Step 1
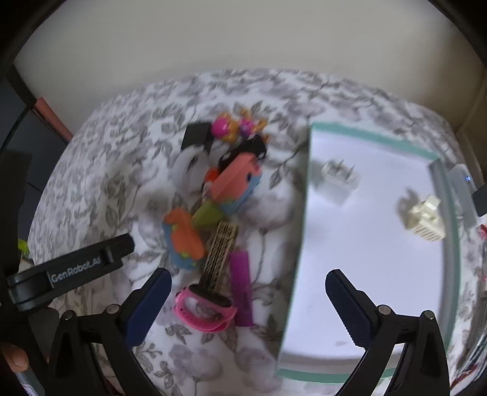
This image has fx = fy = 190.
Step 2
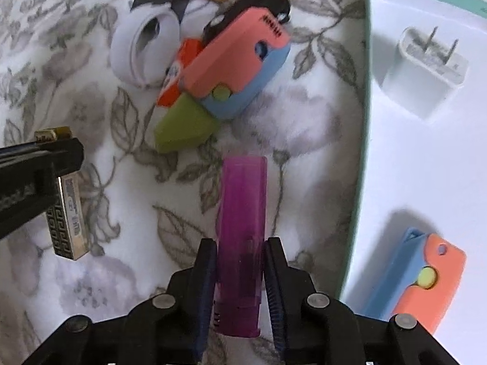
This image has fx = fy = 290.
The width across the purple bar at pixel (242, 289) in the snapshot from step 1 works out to 2.2 cm.
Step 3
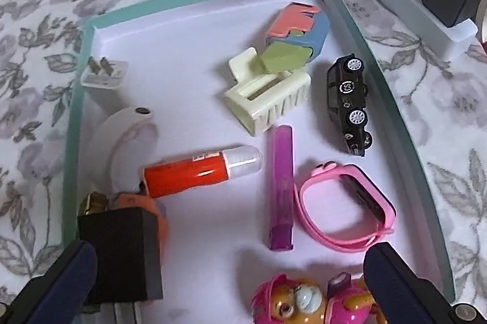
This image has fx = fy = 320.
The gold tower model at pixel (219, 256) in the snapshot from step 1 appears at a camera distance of 19.1 cm.
